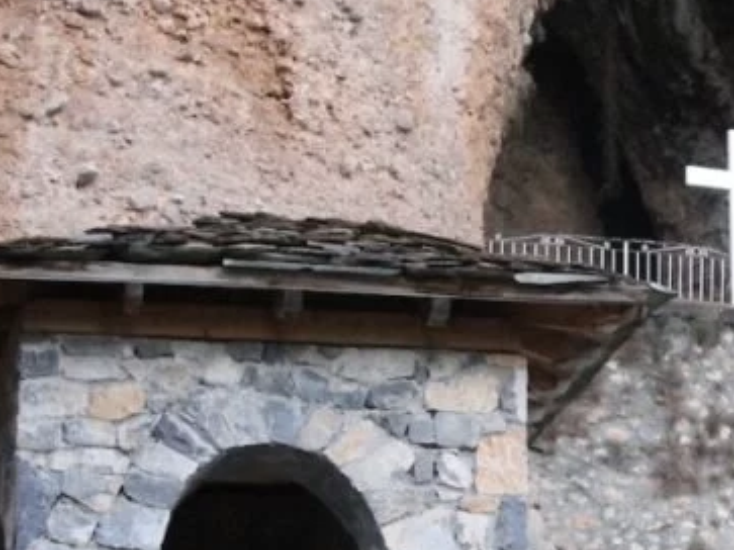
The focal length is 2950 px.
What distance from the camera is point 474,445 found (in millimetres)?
10532

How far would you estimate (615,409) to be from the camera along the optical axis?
21.8 m

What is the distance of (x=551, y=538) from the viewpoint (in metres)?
21.3

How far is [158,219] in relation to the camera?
20.7 m

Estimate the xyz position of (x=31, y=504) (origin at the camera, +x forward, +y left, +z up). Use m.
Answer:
(10.14, 1.14, -0.78)

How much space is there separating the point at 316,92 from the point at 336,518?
10.4 meters

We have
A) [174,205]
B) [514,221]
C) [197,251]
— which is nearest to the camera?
[197,251]

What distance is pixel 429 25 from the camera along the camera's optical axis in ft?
73.5

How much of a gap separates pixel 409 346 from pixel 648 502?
11.4 meters

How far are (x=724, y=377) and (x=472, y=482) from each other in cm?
1195

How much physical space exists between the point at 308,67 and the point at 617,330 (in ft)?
36.0

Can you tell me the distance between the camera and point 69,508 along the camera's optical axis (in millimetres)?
10189

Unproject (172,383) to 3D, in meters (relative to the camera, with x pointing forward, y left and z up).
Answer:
(10.38, 0.67, -0.38)

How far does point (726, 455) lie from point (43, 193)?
5.50 metres

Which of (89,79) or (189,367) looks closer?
(189,367)

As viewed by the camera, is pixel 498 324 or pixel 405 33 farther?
pixel 405 33

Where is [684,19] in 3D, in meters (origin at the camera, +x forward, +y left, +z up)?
(25.34, -2.73, 2.20)

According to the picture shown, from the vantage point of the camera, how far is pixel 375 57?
2207 centimetres

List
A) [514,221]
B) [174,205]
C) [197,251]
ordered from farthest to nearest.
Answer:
[514,221] > [174,205] > [197,251]

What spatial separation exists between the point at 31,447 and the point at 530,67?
1737cm

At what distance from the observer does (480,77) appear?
2272cm

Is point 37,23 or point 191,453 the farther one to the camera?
point 37,23

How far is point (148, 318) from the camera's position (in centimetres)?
1040
